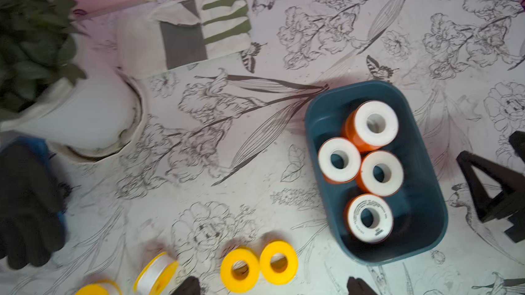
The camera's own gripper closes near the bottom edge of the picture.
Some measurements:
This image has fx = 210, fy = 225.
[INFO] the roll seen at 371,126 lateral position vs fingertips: Right by 15.4 centimeters.
